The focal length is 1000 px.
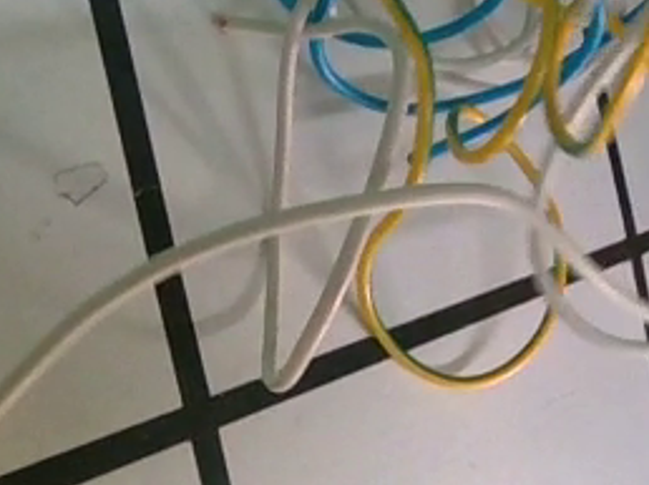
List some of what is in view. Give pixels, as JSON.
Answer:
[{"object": "cables", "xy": [529, 38]}]

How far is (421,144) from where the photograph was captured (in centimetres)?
13.2

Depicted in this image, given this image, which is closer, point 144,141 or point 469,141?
point 144,141

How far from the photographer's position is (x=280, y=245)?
128mm

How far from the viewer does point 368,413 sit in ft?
0.451

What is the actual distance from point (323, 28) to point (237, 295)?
0.037m

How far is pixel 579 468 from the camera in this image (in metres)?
0.167

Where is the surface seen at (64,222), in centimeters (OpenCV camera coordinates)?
(-2.8, -0.2, 11.2)

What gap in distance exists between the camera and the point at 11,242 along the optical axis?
108mm

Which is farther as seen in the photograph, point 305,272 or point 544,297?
point 544,297

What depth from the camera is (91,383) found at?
112 millimetres

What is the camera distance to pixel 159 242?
4.70 inches

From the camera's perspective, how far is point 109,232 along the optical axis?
115 millimetres

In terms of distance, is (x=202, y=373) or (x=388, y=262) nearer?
(x=202, y=373)

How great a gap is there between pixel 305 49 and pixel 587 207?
0.067m

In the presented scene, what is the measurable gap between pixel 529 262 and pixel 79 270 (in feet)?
0.259

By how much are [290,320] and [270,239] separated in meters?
0.011

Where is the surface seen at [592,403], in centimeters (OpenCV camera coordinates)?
(4.7, 2.8, 17.1)
